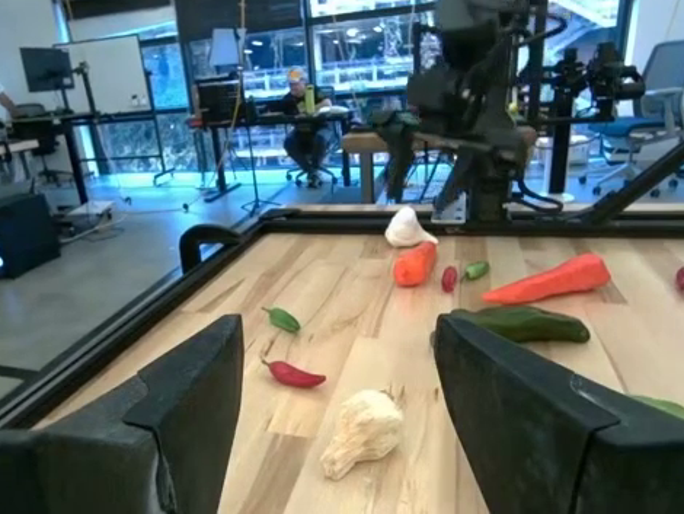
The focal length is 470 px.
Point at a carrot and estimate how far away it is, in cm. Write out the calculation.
Location: (579, 274)
Opposite edges: (495, 302), (604, 266)
Span in pixels = sqrt((604 - 495)^2 + (302 - 266)^2) = 115 px
Actual span ≈ 12.6 cm
Distance = focal length * actual span / span in pixels = 470 * 12.6 / 115 = 51.5 cm
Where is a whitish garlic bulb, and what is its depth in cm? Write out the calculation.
Location: (367, 436)
Opposite edges: (328, 446), (399, 409)
Span in pixels = sqrt((399 - 328)^2 + (446 - 409)^2) = 80 px
Actual span ≈ 5.4 cm
Distance = focal length * actual span / span in pixels = 470 * 5.4 / 80 = 31.7 cm
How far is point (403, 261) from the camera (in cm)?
57.0
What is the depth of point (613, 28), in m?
3.604
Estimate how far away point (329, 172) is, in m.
4.162
